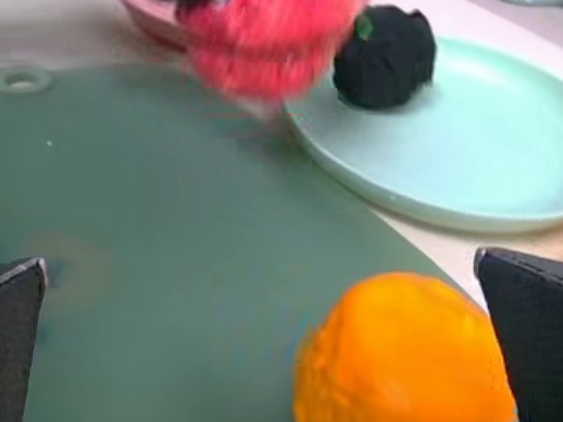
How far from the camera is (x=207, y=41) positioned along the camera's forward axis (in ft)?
0.892

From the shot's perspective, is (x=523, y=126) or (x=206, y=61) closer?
(x=206, y=61)

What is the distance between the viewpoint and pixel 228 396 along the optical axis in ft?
0.710

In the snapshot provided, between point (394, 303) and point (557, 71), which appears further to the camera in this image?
point (557, 71)

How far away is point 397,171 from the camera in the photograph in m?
0.341

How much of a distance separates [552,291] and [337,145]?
0.271 metres

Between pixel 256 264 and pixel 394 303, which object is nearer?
pixel 394 303

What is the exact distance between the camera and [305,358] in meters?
0.199

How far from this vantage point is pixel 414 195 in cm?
32.5

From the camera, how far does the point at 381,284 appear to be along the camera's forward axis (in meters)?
0.195

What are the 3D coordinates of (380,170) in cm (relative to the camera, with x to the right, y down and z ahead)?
(5.2, -2.1, 34.0)

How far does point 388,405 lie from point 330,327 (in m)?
0.031

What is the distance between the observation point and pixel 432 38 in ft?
1.264

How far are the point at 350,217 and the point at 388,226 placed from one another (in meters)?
0.018

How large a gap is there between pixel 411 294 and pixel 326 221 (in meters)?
0.110

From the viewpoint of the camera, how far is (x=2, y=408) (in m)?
0.075

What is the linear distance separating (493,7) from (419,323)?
0.468 metres

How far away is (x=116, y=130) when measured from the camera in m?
0.330

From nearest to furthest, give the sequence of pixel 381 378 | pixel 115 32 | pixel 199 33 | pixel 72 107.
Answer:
pixel 381 378, pixel 199 33, pixel 72 107, pixel 115 32

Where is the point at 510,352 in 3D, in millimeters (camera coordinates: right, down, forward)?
(34, 21, 96)

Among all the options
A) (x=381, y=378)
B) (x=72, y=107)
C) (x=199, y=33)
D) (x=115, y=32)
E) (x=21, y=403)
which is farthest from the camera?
(x=115, y=32)

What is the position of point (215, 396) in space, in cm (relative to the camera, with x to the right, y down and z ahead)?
(-2.3, 6.5, 21.5)

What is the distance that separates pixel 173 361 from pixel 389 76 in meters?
0.222
